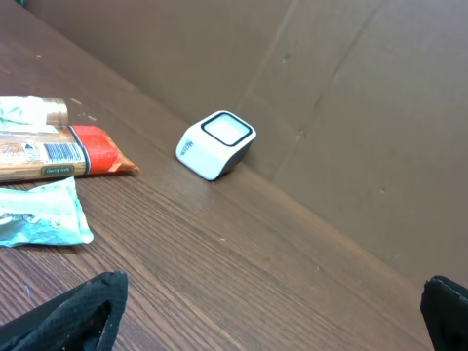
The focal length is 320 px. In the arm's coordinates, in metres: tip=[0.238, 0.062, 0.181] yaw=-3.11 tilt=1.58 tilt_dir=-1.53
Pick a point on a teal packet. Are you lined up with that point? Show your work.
Teal packet: pixel (14, 217)
Spot straight below the gripper: below the image
Error right in the image: about -0.155 m
Error up in the image: about 0.148 m
Image right, in the arm's axes = (cos(yaw), sin(yaw)) = (cos(-3.11), sin(-3.11)) = (-1.000, -0.032)
Image up, in the arm's axes = (-sin(yaw), cos(yaw)) = (0.032, -1.000)
Move = error right * image right + error up * image up = -0.155 * (-1.000, -0.032) + 0.148 * (0.032, -1.000) = (0.160, -0.143) m
New position = tip + move = (0.238, 0.062) + (0.160, -0.143) = (0.398, -0.081) m
Distance to move = sqrt(0.160^2 + (-0.143)^2) = 0.215 m
Lined up (within 0.02 m)? 0.215 >= 0.02, so no
